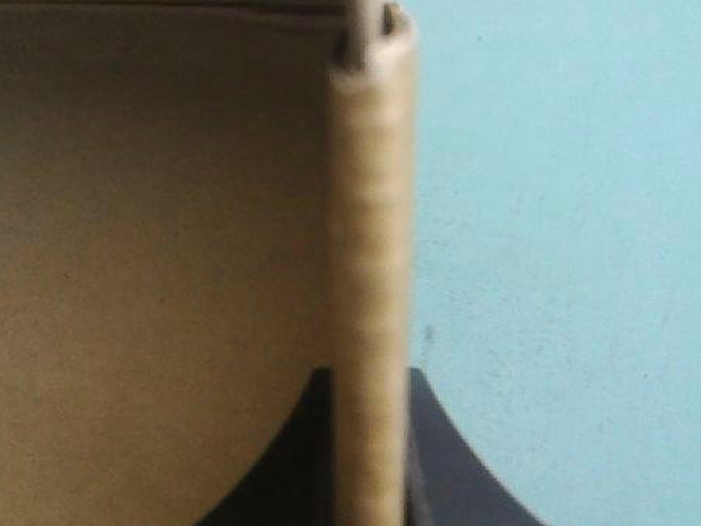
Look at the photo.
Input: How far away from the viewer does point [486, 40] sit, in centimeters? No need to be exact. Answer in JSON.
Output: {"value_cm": 49}
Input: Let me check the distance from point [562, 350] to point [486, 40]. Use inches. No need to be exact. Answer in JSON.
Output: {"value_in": 9}
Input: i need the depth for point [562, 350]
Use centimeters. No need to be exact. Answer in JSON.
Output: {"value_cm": 43}
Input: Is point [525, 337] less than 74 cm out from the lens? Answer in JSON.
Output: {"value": true}
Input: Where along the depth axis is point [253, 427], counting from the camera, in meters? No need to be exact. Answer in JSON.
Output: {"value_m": 0.16}
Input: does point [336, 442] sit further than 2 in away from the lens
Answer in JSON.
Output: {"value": true}
